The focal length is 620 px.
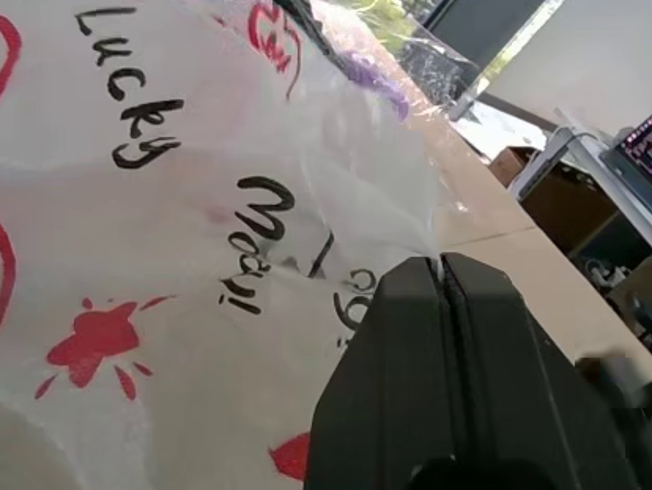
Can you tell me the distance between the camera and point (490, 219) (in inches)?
23.94

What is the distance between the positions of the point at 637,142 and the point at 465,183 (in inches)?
40.53

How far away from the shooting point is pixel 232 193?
115 mm

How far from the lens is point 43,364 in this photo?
119mm

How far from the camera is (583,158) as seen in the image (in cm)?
139.8

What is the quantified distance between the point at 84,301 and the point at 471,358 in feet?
0.25

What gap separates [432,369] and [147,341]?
6.8cm

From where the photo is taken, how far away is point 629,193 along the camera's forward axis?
4.344 feet

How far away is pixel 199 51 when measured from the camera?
11.7cm

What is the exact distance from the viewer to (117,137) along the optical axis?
0.373ft

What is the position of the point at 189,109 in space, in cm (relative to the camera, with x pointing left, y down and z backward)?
(2.5, -2.5, -11.6)

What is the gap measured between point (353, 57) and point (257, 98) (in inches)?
18.27

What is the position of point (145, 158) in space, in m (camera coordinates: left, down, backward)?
(0.032, -0.016, -0.114)

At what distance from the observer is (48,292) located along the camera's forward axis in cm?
11.5

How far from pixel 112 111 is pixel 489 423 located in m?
0.09

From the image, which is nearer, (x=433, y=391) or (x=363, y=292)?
(x=433, y=391)

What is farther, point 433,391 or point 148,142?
point 148,142

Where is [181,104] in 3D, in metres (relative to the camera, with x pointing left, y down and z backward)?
(0.026, -0.026, -0.116)

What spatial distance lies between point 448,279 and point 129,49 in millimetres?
74

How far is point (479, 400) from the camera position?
2.49 inches

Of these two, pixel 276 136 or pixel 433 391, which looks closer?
pixel 433 391
